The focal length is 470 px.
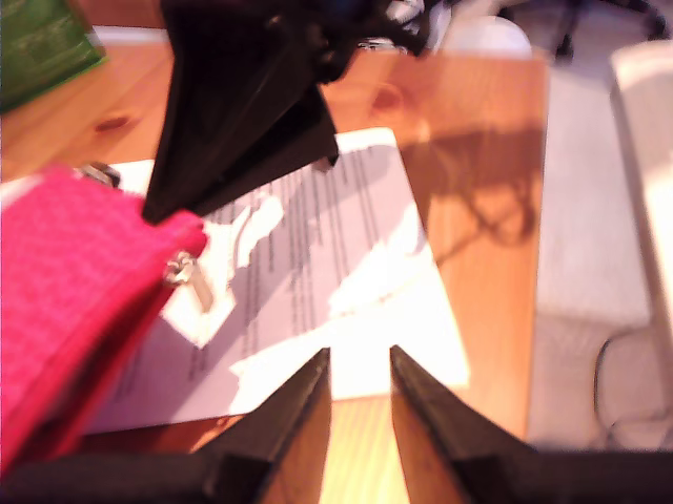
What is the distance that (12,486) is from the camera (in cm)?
5.5

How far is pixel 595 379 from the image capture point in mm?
1032

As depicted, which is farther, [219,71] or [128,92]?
[128,92]

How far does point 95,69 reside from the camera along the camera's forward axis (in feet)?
1.582

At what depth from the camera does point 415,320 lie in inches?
9.55

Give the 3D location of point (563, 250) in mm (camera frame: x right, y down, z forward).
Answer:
(591, -19, 1286)

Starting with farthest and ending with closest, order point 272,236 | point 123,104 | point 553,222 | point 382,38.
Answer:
point 553,222, point 123,104, point 272,236, point 382,38

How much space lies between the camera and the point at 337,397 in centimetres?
21.9

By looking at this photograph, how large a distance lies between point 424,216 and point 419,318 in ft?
0.250

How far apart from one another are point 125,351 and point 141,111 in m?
0.322

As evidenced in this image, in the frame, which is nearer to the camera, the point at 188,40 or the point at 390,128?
the point at 188,40

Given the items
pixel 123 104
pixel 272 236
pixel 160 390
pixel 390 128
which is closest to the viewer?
pixel 160 390

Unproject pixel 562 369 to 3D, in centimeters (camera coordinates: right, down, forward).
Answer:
(48.2, 24.6, 105.5)

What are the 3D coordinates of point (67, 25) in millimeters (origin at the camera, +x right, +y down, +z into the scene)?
(-260, -219, 448)

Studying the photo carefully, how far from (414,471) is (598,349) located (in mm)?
1136

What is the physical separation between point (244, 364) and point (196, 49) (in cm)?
14.2

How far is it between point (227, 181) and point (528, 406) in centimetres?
15.9

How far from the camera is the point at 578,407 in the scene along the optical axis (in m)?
0.990

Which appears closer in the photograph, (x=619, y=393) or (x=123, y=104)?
(x=123, y=104)

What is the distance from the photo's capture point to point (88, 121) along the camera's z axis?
412 millimetres

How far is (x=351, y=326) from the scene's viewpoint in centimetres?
24.4

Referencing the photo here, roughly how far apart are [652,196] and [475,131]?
0.396 ft

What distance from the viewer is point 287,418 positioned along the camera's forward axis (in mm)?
92
